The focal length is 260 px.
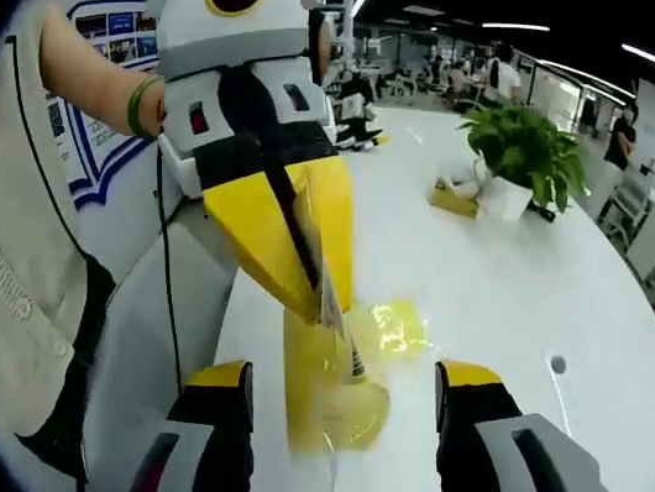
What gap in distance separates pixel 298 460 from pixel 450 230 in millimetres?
569

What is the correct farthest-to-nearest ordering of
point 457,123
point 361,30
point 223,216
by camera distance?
point 361,30
point 457,123
point 223,216

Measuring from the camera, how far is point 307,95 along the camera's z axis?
107mm

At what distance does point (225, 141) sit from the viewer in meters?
0.086

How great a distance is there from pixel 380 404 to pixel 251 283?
0.319m

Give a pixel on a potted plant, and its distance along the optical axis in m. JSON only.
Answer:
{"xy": [525, 156], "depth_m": 0.442}

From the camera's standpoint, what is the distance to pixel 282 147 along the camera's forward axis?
0.304ft

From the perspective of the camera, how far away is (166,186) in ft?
5.750

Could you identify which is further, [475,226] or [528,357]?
[475,226]

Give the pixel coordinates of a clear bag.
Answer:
(345, 372)

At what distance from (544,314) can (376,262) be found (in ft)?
1.251

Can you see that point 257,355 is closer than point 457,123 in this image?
Yes

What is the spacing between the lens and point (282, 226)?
76 millimetres

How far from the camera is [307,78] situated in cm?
11.2

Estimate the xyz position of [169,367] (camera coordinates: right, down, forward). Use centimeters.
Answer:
(-25.6, 19.2, 32.9)

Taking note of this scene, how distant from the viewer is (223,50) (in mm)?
93

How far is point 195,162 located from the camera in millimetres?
81

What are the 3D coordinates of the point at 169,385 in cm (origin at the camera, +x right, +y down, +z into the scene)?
(-25.6, 21.8, 31.7)

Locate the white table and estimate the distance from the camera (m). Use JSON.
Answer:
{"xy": [491, 279], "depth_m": 0.462}

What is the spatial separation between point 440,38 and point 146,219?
581.9 cm
